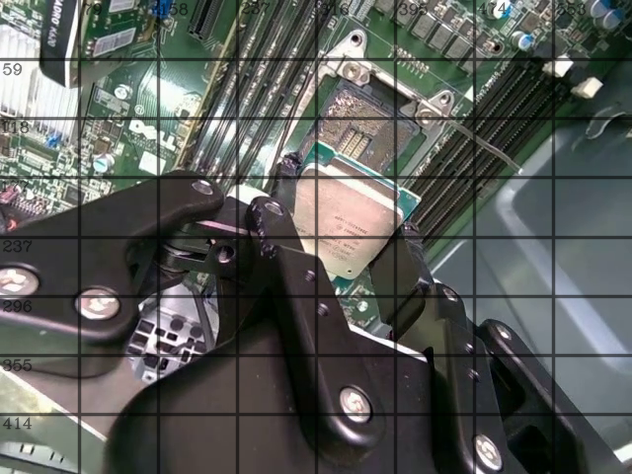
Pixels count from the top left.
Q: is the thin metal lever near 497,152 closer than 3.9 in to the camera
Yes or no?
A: no
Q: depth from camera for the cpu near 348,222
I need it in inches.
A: about 6.0 in
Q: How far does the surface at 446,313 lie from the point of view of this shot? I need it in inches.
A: about 4.4 in
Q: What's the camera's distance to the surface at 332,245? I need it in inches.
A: about 6.2 in
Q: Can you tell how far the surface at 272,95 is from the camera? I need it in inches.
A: about 8.0 in
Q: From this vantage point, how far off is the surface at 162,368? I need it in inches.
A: about 11.5 in
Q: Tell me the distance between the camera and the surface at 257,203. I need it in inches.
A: about 4.4 in
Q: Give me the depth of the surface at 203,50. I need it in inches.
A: about 7.6 in
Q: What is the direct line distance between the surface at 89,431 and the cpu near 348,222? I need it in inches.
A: about 4.4 in
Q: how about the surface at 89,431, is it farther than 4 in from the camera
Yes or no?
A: no
